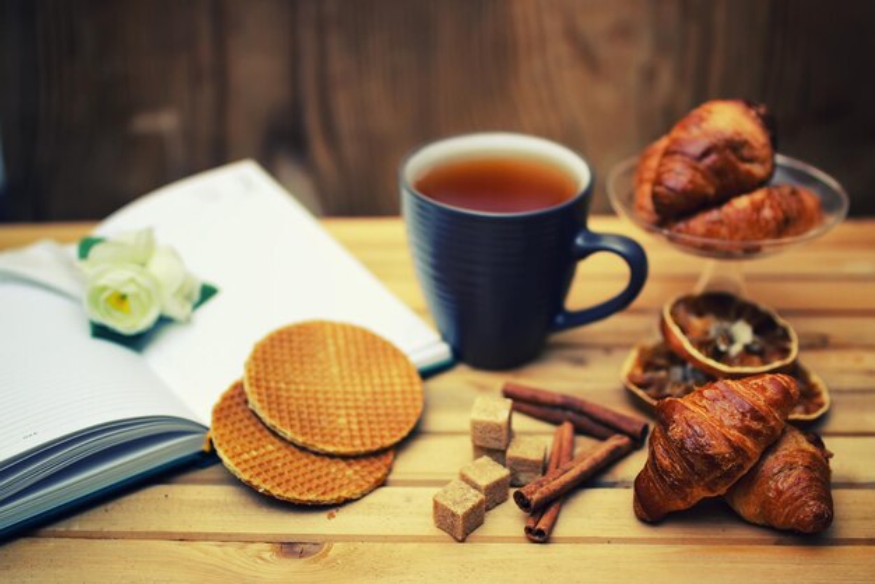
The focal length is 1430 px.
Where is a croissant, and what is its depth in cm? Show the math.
Pixel: (710, 440)
Opposite edges: (633, 503), (789, 376)
Size in pixels = √((789 - 633)² + (503 - 376)²) = 201 px
Real size ≈ 8.0 cm
Depth = focal length · real size / size in pixels = 1430 · 8.0 / 201 = 56.9 cm
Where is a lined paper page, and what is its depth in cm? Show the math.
Pixel: (256, 277)
Opposite edges: (102, 224), (446, 347)
Size in pixels = √((446 - 102)² + (347 - 224)²) = 365 px
Real size ≈ 18.3 cm
Depth = focal length · real size / size in pixels = 1430 · 18.3 / 365 = 71.7 cm
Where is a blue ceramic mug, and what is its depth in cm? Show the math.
Pixel: (506, 253)
Opposite edges: (425, 147), (562, 329)
Size in pixels = √((562 - 425)² + (329 - 147)²) = 228 px
Real size ≈ 10.5 cm
Depth = focal length · real size / size in pixels = 1430 · 10.5 / 228 = 65.9 cm
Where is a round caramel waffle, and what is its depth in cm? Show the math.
Pixel: (288, 458)
Opposite edges: (210, 429), (369, 491)
Size in pixels = √((369 - 210)² + (491 - 429)²) = 171 px
Real size ≈ 7.3 cm
Depth = focal length · real size / size in pixels = 1430 · 7.3 / 171 = 61.0 cm
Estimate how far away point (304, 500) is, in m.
0.59
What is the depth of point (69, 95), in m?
0.87
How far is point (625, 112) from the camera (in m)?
0.87
